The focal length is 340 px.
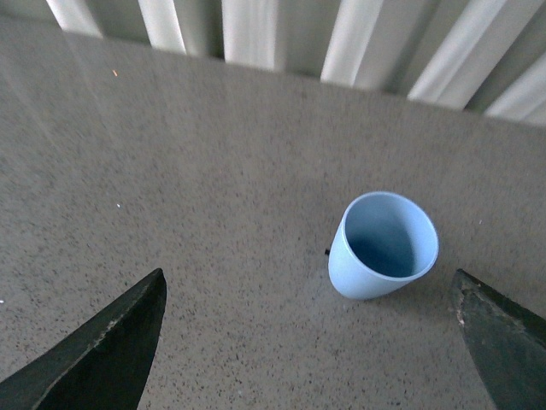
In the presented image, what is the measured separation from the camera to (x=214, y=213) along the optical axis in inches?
15.40

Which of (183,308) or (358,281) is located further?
(183,308)

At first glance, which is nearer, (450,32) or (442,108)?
(450,32)

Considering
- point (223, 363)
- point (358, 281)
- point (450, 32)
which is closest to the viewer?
point (358, 281)

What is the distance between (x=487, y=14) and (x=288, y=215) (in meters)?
0.322

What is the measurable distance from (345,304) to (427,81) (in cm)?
35.1

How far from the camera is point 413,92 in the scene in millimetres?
523

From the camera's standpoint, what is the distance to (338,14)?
443 mm

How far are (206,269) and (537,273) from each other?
14.53 inches

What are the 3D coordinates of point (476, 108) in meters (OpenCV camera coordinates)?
(0.318, -0.150, 0.531)

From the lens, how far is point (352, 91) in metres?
0.524

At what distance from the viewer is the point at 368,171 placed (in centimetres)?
44.2

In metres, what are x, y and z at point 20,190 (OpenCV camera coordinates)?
(-0.293, -0.017, 0.392)

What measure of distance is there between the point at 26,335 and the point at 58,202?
0.481 ft

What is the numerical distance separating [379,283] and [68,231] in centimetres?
32.5

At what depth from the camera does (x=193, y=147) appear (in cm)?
44.1

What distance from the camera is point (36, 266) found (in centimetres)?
34.6

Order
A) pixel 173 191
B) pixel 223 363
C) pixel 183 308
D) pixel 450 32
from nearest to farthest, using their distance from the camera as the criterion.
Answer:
pixel 223 363
pixel 183 308
pixel 173 191
pixel 450 32

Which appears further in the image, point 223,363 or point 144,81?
point 144,81

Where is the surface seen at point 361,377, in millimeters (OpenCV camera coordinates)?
(82, 159, 310)

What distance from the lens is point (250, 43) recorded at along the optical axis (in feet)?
1.646

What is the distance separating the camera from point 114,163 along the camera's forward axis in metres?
0.419

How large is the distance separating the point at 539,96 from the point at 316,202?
0.350 metres
